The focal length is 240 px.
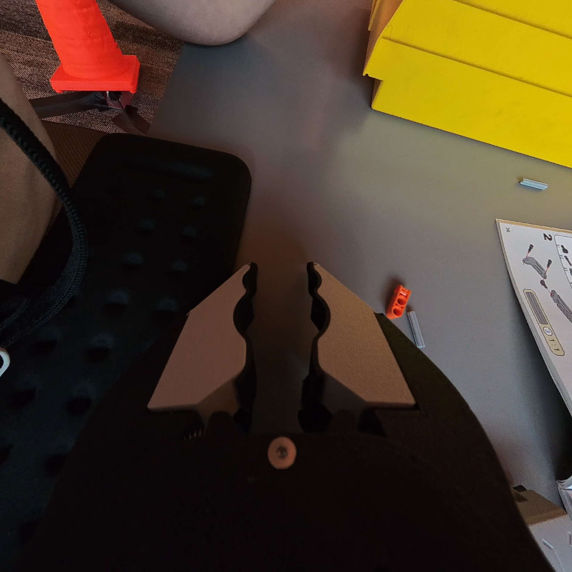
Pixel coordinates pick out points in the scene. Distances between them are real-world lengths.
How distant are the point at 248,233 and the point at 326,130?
118 mm

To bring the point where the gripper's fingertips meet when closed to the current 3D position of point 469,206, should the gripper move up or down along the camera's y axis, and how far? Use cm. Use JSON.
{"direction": "up", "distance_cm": 5.3}

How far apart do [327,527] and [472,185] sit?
0.257m

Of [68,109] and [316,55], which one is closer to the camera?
[316,55]

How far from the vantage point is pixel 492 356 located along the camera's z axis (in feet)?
0.524

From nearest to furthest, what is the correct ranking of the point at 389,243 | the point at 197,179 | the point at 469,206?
1. the point at 197,179
2. the point at 389,243
3. the point at 469,206

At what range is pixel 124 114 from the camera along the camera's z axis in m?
0.995

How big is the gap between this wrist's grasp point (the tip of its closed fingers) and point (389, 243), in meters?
0.083

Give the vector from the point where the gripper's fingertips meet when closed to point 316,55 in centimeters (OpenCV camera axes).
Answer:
(3.1, -20.7, 7.6)

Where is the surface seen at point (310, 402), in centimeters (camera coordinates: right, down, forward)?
(1.4, 6.6, 13.6)

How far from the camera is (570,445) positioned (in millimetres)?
148

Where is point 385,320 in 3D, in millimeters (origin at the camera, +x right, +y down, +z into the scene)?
(38, 13, 91)

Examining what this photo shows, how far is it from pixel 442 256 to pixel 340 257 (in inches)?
3.11

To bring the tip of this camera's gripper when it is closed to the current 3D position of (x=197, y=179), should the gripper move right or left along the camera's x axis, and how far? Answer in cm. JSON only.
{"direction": "left", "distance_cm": 5.4}

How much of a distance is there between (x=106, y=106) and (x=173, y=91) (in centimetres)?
119.1

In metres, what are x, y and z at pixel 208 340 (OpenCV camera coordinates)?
(-0.026, 0.019, 0.083)

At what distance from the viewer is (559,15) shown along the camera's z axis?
0.138m

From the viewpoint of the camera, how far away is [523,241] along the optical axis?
7.56 inches

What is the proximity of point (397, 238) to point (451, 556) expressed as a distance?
0.170 meters

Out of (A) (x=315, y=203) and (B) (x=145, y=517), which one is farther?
(A) (x=315, y=203)

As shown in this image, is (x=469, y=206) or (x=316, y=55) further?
(x=316, y=55)

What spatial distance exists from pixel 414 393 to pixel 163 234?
13.7 cm

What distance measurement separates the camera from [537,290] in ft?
0.578

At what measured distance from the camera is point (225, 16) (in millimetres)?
189

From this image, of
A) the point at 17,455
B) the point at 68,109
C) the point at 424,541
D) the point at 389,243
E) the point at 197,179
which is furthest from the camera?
the point at 68,109

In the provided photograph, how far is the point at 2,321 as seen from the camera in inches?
4.33

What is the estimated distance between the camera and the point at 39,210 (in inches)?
5.06
